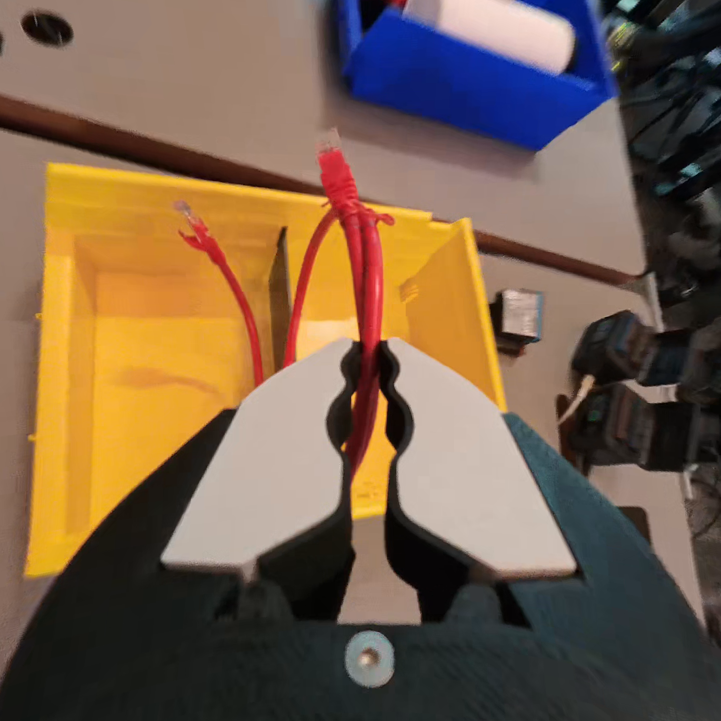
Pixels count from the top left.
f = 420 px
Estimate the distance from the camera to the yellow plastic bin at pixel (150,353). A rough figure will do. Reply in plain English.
Its depth is about 13 in.
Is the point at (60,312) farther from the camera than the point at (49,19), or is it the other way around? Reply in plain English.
I think the point at (49,19).
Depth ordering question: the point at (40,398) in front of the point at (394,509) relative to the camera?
No
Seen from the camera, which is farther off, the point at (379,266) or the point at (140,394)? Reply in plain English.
The point at (140,394) is more distant.
